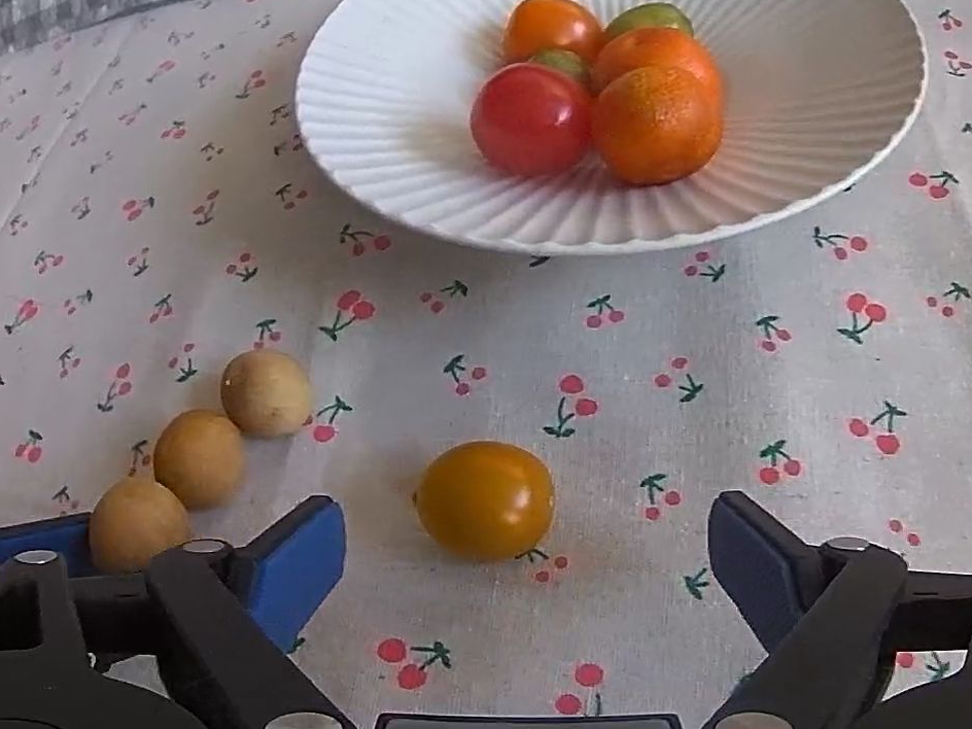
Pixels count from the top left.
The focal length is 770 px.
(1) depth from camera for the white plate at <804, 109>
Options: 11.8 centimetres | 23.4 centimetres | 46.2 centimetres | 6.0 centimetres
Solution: 23.4 centimetres
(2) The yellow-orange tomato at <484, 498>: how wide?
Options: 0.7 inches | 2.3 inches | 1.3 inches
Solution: 1.3 inches
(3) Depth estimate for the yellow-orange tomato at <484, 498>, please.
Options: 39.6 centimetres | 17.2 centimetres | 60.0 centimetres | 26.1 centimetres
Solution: 17.2 centimetres
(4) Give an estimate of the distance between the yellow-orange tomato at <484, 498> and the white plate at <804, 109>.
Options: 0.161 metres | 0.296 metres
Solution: 0.161 metres
